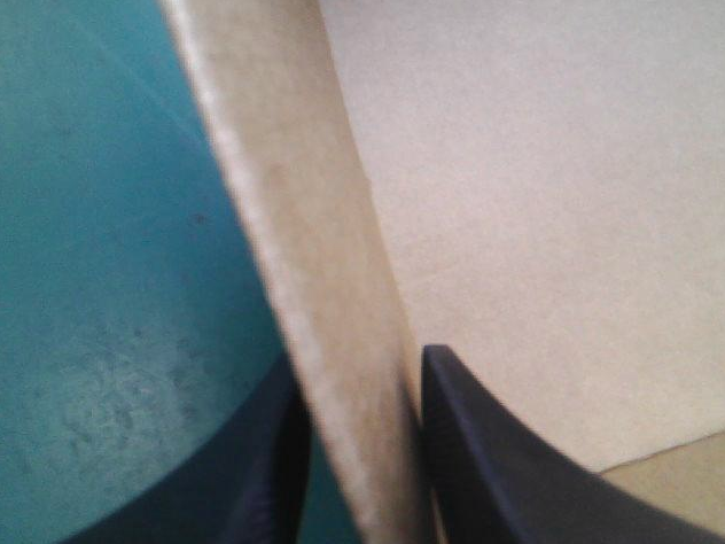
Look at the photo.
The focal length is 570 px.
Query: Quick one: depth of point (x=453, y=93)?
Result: Approximately 17.8 centimeters.
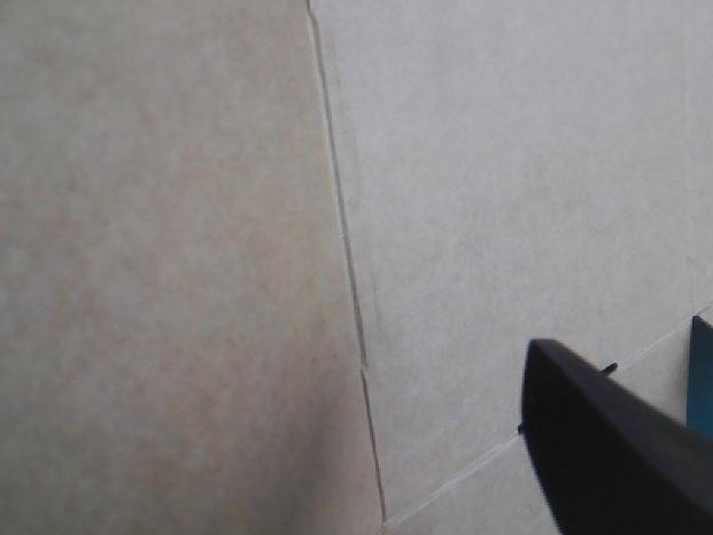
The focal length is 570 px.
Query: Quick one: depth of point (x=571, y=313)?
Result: Approximately 21.5 centimeters.
